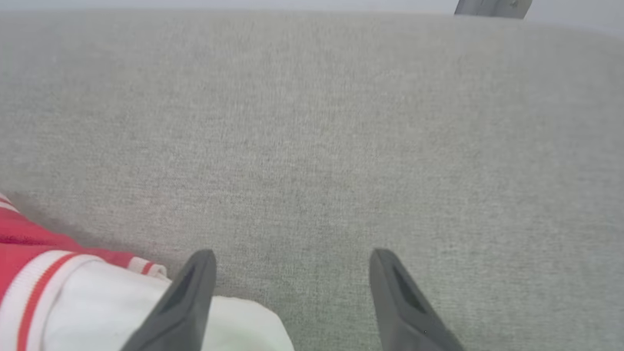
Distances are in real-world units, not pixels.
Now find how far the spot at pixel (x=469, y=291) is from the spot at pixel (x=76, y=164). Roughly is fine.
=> Approx. 25 cm.
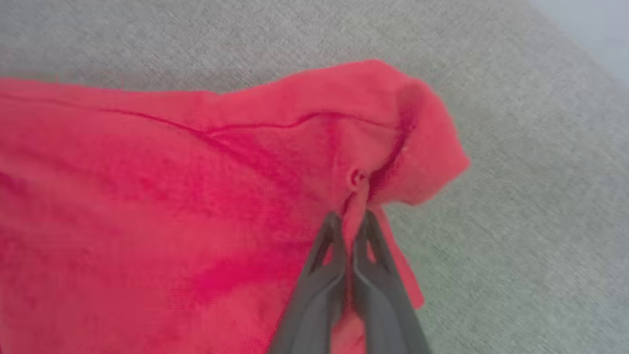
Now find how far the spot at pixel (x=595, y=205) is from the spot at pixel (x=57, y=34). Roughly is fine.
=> Approx. 33 cm.
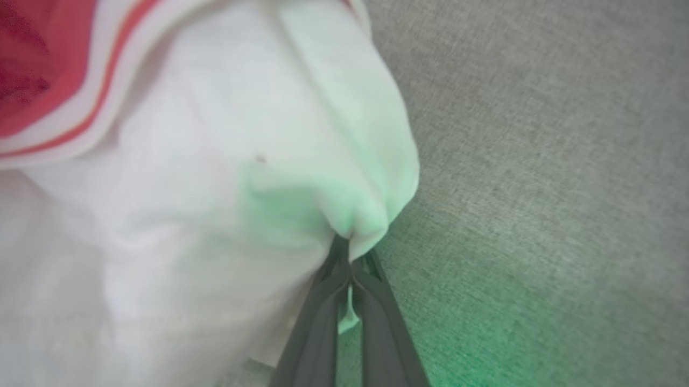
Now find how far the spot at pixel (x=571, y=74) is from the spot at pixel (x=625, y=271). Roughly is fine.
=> Approx. 8 cm.
